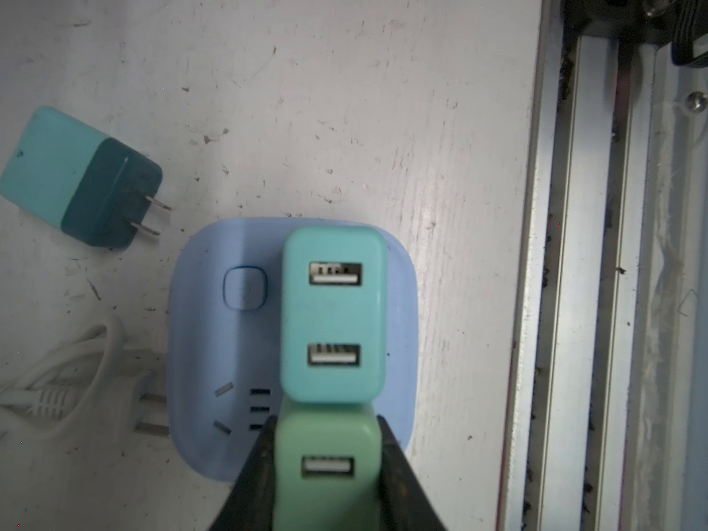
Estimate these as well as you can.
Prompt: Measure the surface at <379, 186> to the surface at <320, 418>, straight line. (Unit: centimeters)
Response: 10.7 cm

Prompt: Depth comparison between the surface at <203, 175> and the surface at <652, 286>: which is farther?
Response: the surface at <652, 286>

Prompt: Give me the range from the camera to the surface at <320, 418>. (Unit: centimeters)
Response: 7.1 cm

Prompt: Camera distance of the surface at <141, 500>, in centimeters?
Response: 13.5 cm

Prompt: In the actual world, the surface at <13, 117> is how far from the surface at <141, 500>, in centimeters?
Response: 18.3 cm

